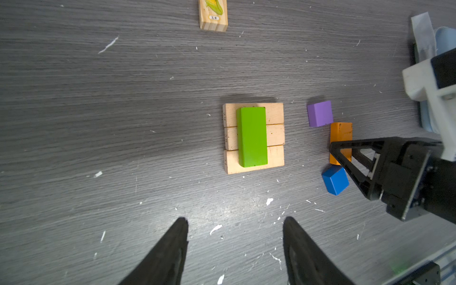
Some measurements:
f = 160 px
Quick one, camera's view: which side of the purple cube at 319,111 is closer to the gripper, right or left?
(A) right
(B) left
B
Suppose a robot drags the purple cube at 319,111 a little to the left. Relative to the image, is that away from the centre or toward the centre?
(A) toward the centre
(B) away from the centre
A
